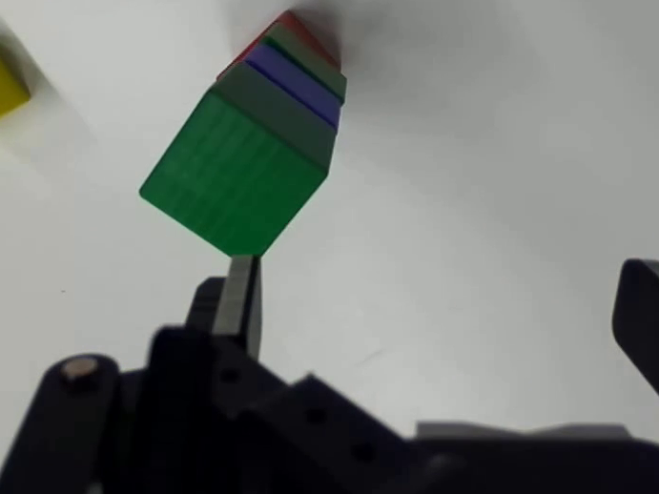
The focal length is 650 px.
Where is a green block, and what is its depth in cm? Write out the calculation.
Position in the image: (278, 36)
Edges: (269, 29), (345, 89)
Span in the image = √((345 - 269)² + (89 - 29)²) = 97 px
Actual span ≈ 4.9 cm
Distance = focal length × actual span / span in the image = 650 × 4.9 / 97 = 32.8 cm
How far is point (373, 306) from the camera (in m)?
0.477
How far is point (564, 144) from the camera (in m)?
0.416
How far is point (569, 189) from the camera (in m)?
0.427
